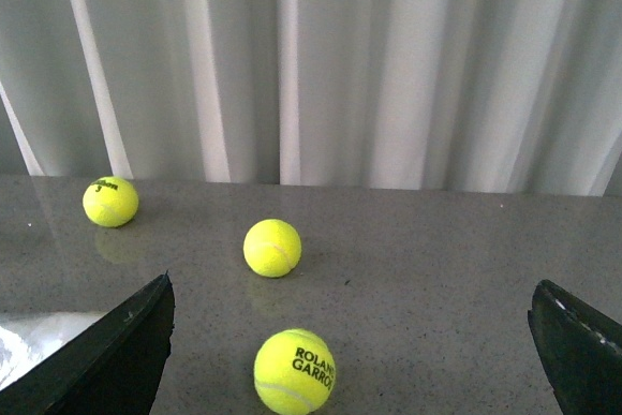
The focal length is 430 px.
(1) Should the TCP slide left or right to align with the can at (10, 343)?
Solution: left
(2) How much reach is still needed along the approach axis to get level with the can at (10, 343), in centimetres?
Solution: about 16.7 centimetres
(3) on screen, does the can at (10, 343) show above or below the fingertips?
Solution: below
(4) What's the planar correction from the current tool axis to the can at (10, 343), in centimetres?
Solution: 26.0 centimetres left, 21.7 centimetres down
